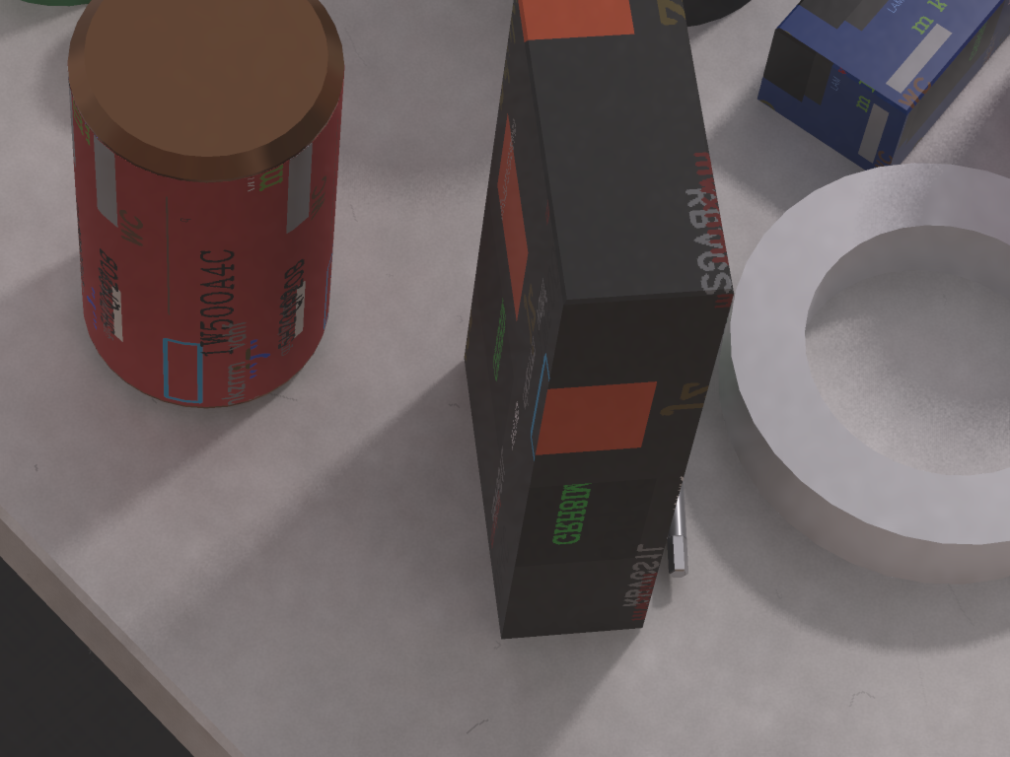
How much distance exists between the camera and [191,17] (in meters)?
0.811

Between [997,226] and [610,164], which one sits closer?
[610,164]

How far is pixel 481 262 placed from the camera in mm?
858

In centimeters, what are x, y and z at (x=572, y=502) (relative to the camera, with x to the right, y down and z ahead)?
(1.6, 2.9, 80.6)

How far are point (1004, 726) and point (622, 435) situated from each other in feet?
0.521

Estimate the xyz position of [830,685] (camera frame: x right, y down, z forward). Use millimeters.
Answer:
(84, 79, 874)

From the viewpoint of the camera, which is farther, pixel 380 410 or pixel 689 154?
pixel 380 410

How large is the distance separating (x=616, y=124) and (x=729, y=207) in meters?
0.203

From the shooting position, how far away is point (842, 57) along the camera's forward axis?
92.5 cm

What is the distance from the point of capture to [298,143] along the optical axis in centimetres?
80.0

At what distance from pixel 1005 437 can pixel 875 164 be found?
0.088 m

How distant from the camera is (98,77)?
2.629ft

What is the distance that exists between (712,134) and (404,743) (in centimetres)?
20.5

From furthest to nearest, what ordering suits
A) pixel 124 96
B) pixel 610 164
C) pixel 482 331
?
pixel 482 331 > pixel 124 96 > pixel 610 164

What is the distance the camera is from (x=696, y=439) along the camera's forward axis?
0.906m

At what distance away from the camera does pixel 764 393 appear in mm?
887

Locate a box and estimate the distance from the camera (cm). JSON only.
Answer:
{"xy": [592, 309], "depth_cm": 72.4}

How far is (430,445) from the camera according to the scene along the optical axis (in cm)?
89.9
